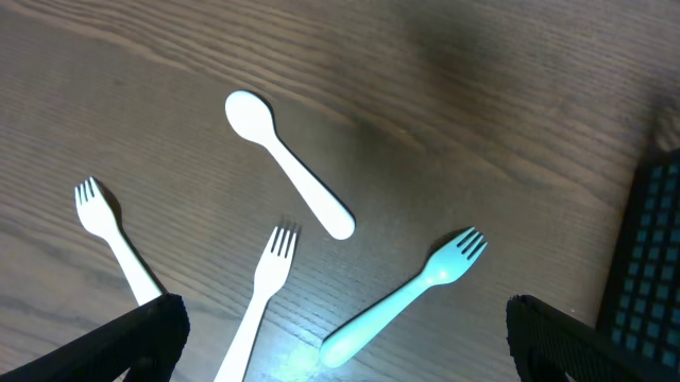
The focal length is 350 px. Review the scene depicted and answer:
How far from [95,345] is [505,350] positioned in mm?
280

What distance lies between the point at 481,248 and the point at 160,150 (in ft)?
0.93

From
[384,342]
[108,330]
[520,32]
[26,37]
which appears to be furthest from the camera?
[26,37]

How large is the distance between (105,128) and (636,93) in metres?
0.46

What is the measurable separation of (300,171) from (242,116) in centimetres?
7.0

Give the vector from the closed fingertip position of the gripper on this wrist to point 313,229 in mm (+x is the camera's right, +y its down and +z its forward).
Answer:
(-22, -3, 190)

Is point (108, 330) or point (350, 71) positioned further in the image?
point (350, 71)

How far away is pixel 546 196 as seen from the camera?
0.906 feet

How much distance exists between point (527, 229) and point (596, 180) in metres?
0.07

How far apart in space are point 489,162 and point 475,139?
0.02 metres

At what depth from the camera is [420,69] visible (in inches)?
11.64

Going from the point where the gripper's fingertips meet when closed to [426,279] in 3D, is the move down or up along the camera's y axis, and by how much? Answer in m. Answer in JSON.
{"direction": "down", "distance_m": 0.035}

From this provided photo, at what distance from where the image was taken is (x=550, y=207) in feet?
0.90

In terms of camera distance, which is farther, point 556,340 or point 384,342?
point 384,342

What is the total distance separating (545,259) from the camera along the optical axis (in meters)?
0.27

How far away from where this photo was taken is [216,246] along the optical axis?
28.8 cm

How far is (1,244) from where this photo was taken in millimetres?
301

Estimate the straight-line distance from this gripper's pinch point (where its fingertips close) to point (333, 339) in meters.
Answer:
0.19

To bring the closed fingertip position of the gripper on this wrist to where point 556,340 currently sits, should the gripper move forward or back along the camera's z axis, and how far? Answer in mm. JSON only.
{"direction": "back", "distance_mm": 22}

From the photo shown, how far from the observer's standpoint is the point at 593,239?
0.27 m

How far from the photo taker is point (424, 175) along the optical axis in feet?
0.93

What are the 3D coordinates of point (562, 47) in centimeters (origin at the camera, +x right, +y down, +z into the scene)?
(18.7, -12.3, 29.0)

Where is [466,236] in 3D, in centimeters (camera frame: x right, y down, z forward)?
(9.9, 3.5, 27.4)

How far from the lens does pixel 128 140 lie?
305 millimetres

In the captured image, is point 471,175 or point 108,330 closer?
point 108,330

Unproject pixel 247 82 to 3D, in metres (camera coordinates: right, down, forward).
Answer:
(-0.084, -0.097, 0.305)

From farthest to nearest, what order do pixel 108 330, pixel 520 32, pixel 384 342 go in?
pixel 520 32
pixel 384 342
pixel 108 330
